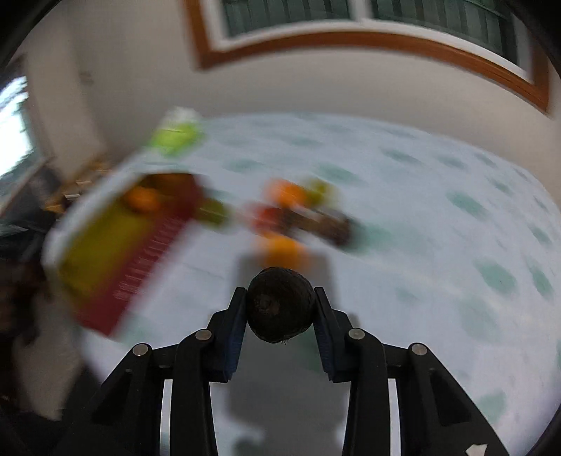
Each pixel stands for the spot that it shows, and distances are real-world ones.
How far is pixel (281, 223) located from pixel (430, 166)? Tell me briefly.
Looks like 11.5 inches.
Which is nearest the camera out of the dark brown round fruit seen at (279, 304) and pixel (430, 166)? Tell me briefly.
It's the dark brown round fruit seen at (279, 304).
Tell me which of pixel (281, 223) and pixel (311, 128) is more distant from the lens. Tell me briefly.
The more distant is pixel (311, 128).
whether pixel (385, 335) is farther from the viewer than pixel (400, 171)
no
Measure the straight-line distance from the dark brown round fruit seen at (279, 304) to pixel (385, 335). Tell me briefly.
Close to 3.9 inches.
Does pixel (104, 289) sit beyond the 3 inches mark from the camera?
yes
